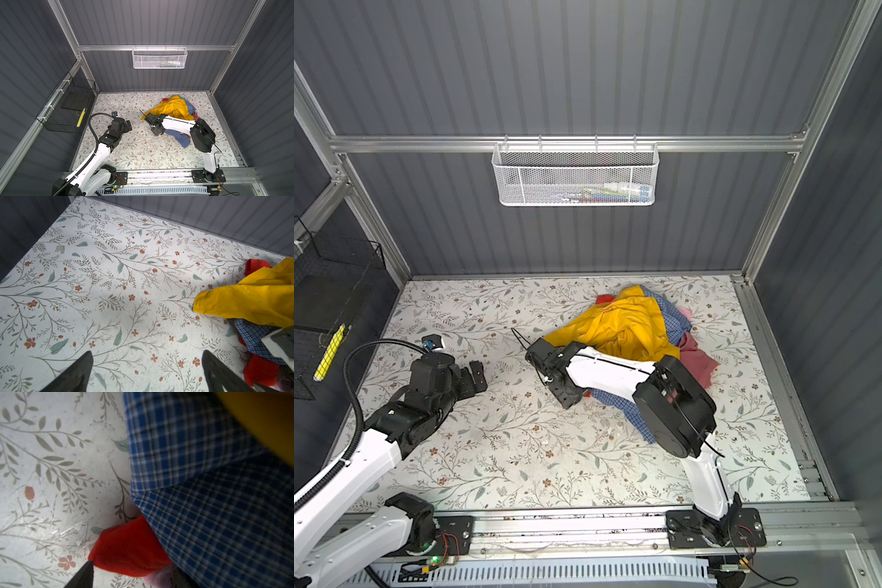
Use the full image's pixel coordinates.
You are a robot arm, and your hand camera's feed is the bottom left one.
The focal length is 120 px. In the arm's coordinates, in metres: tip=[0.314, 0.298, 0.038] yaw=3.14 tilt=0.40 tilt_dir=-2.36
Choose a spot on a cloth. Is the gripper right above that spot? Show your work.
Cloth: pixel (127, 548)
Spot straight below the gripper: (132, 567)
Offset right in the image ≈ -0.003 m
Offset up in the image ≈ 0.015 m
Image right, in the arm's axes = (cos(yaw), sin(yaw)) = (cos(3.14), sin(3.14)) = (-1.000, 0.002)
Image up, in the arm's axes = (-sin(yaw), cos(yaw)) = (-0.002, -1.000)
Move = offset right × image right + offset up × image up = -0.003 × (-1.000, 0.002) + 0.015 × (-0.002, -1.000) = (0.003, -0.015) m
New position = tip + move = (0.314, 0.298) + (0.003, -0.015) = (0.317, 0.283) m
Distance to move = √(0.003² + (-0.015)²) = 0.015 m
Lined up (within 0.02 m)? 0.015 < 0.02, so yes
